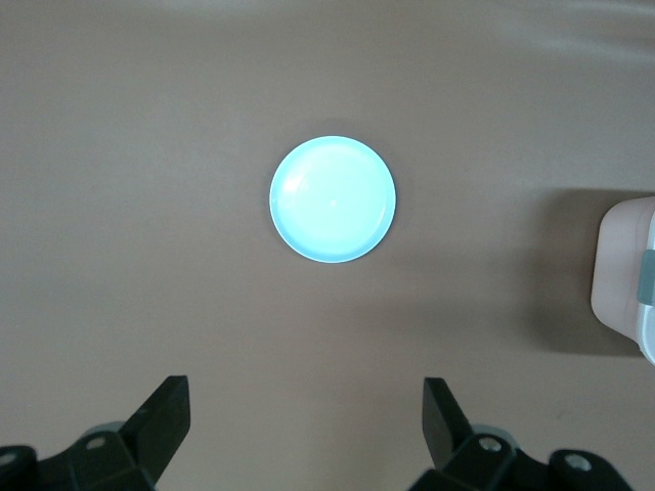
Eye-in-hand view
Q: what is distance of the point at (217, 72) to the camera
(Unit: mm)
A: 587 millimeters
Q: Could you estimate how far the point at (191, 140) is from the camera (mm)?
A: 598 millimeters
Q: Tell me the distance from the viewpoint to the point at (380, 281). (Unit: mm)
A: 616 millimeters
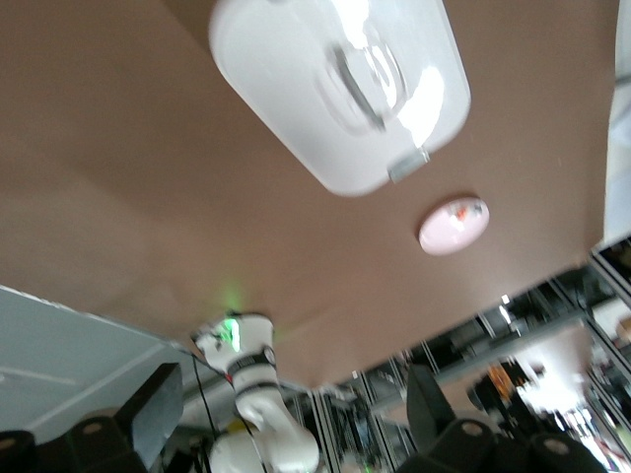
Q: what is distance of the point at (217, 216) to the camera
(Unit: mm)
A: 756 millimeters
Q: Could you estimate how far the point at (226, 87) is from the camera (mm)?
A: 575 millimeters
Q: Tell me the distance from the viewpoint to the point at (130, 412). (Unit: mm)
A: 115 millimeters
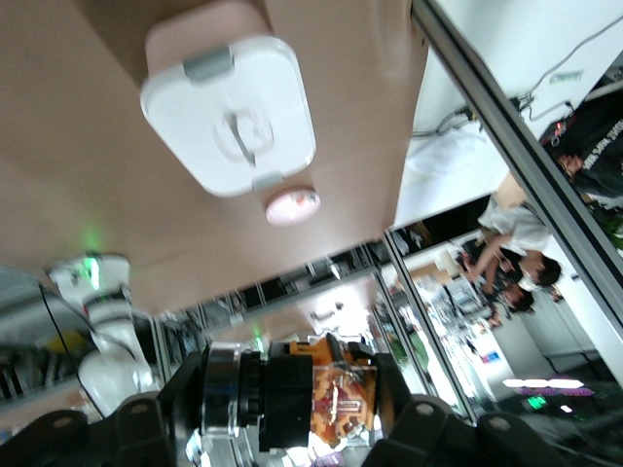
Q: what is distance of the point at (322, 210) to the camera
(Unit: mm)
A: 1373 millimeters
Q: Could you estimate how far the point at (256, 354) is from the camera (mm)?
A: 147 millimeters
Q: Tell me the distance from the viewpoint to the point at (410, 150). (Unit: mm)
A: 1202 millimeters
